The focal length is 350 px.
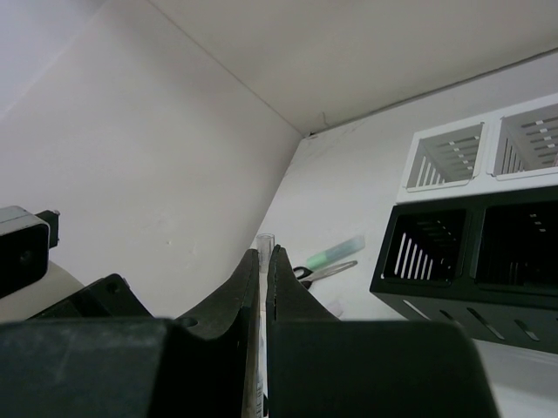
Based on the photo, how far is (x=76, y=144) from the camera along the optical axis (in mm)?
685

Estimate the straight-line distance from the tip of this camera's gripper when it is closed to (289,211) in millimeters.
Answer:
657

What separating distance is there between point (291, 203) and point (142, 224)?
0.337 metres

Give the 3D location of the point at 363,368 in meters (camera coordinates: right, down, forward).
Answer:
(0.007, 0.014, 0.030)

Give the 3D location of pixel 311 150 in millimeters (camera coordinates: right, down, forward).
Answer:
(81, -159, 894)

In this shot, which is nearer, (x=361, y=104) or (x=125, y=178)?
(x=125, y=178)

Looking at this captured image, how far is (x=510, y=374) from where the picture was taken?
1.107ft

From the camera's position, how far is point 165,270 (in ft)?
2.503

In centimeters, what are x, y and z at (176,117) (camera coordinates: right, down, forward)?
(-24.5, -22.2, 80.8)

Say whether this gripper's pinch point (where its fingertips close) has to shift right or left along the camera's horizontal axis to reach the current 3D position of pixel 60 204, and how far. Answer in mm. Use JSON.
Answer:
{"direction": "left", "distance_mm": 421}

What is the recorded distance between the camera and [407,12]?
22.71 inches

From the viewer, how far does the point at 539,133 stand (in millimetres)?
347

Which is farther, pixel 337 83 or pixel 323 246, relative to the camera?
pixel 337 83

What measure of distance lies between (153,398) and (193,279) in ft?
2.640

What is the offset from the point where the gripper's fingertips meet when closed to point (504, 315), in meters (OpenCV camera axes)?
(0.186, 0.065, 0.126)

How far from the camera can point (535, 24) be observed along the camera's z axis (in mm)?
514

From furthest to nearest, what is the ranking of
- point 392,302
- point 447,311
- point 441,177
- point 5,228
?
point 441,177 → point 392,302 → point 447,311 → point 5,228

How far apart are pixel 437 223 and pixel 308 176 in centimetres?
48.9

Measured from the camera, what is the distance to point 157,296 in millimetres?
748

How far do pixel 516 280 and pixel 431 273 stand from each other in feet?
0.286

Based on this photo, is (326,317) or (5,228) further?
(5,228)

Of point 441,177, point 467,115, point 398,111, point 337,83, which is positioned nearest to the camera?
point 441,177

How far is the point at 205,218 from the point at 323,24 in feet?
1.607

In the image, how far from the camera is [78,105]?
692mm

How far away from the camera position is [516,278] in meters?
0.349

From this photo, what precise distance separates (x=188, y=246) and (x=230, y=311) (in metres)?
0.748

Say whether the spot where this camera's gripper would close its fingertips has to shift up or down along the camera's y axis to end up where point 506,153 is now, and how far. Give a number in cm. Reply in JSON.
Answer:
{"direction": "up", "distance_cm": 7.9}
